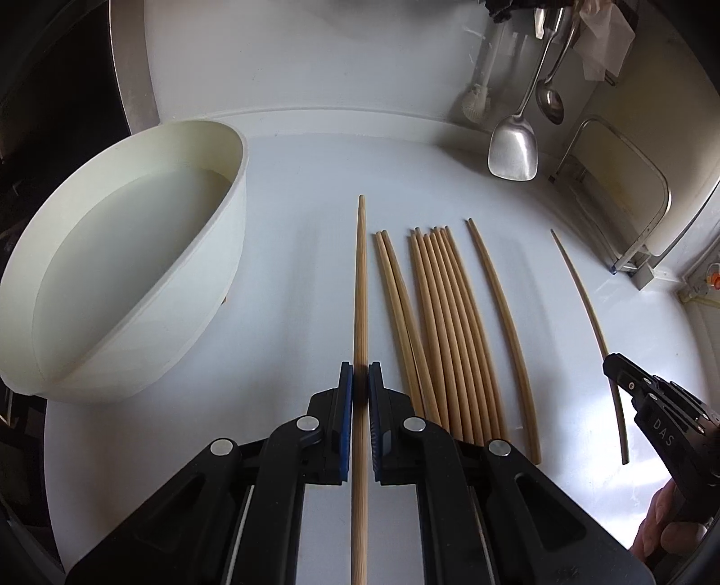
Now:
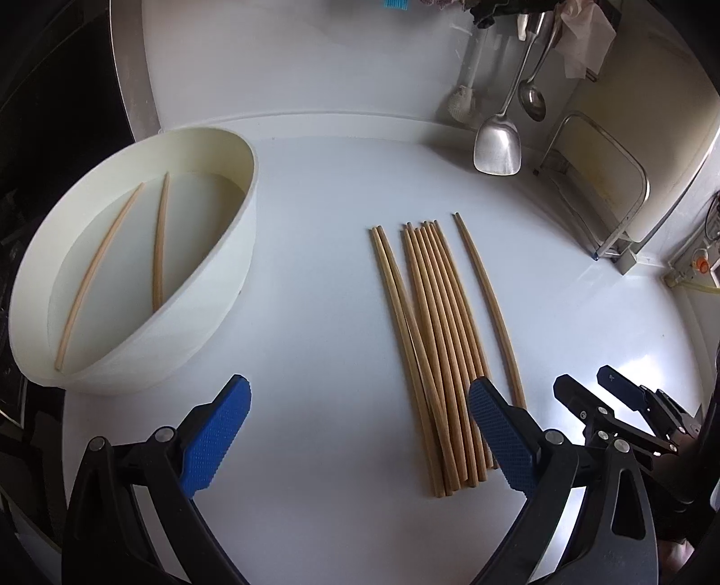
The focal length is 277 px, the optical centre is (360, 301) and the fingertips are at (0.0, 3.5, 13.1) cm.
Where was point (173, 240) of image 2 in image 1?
[159, 238]
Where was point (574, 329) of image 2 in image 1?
[590, 345]
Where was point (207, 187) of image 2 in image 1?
[197, 183]
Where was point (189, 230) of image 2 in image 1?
[175, 225]
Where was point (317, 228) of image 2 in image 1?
[316, 230]
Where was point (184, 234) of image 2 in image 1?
[170, 229]
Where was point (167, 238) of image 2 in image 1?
[153, 235]
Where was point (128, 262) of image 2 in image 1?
[115, 259]
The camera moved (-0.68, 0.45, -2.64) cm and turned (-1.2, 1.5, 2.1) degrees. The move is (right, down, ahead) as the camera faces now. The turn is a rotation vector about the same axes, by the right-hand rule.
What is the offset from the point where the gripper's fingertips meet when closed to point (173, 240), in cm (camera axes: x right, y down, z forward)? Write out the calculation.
Same point in image 1: (159, 238)
Lens distortion: too large to triangulate
Estimated depth ≈ 20.2 cm
Right of the camera ≈ -16.6 cm
Down from the camera ≈ -5.5 cm
Offset = (right, down, depth) - fingertips = (-16.6, -5.5, 20.2) - (0.0, 3.5, 13.1) = (-16.6, -9.0, 7.1) cm
Between the fingers? no
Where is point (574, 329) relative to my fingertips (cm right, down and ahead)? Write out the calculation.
Same point in image 1: (590, 345)
Lens distortion: too large to triangulate
Estimated depth ≈ 23.3 cm
Right of the camera ≈ 23.3 cm
Down from the camera ≈ 3.0 cm
Offset = (right, down, depth) - fingertips = (23.3, 3.0, 23.3) - (0.0, 3.5, 13.1) = (23.3, -0.5, 10.2) cm
Between the fingers? no
